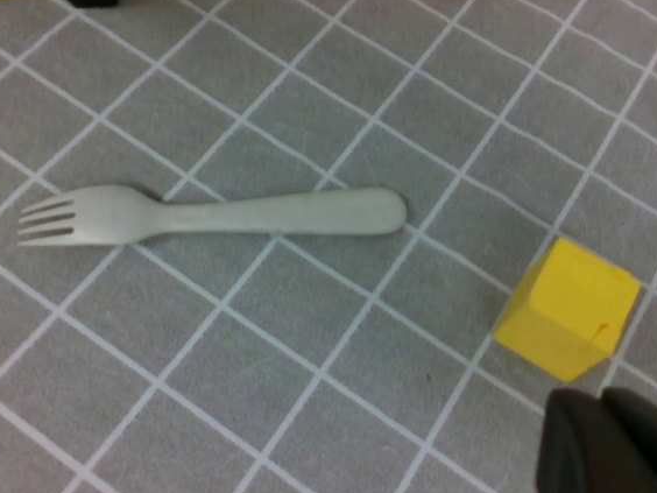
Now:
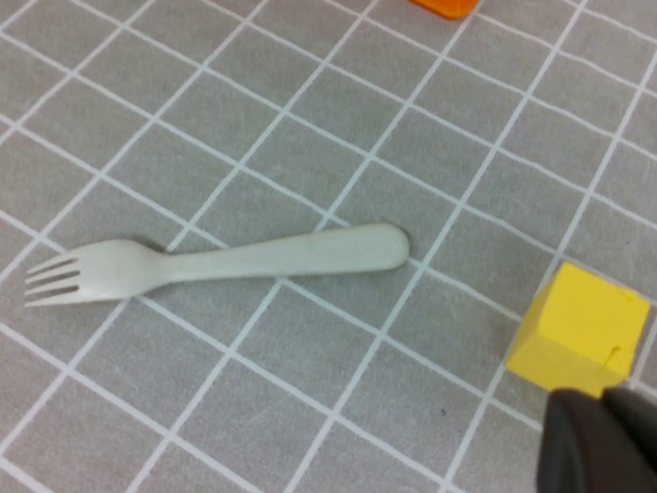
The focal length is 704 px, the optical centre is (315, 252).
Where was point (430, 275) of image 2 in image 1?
[425, 242]
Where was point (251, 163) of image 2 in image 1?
[253, 118]
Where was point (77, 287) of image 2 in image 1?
[71, 229]
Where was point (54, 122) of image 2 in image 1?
[55, 62]
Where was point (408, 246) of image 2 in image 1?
[405, 212]
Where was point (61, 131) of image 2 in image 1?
[61, 70]
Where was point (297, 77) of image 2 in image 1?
[305, 33]
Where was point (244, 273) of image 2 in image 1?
[240, 227]
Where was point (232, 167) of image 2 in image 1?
[234, 120]
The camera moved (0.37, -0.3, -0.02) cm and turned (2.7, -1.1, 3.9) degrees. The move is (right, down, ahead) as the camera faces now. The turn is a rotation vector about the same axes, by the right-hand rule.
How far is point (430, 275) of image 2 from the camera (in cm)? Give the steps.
Match in image 1: (425, 242)
Lens distortion: small
Without the rotation = (425, 242) rotated by (-2.7, 1.1, -3.9) degrees = (439, 267)
Shift in x = 439 - 430 = 9 px, too small to triangulate
Depth by eye ≈ 30.1 cm
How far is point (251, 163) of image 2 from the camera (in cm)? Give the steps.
Match in image 1: (253, 118)
Lens distortion: small
Without the rotation = (253, 118) rotated by (-2.7, 1.1, -3.9) degrees = (259, 156)
Shift in x = 259 - 251 = 8 px, too small to triangulate
Depth by eye ≈ 32.1 cm
